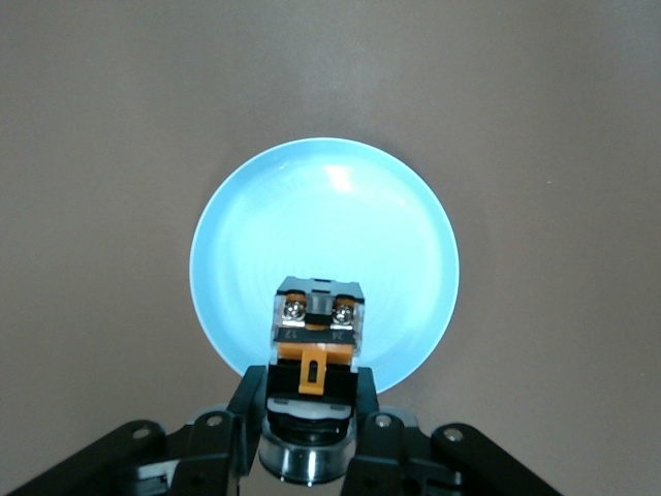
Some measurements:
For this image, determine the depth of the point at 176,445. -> 112 mm.
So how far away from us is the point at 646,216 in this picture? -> 292 mm.
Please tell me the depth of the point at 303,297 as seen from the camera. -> 138 mm.
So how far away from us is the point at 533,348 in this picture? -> 301 mm.
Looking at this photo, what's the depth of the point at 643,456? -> 309 mm.
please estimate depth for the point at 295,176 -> 282 mm.
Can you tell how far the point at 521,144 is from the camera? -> 286 mm.
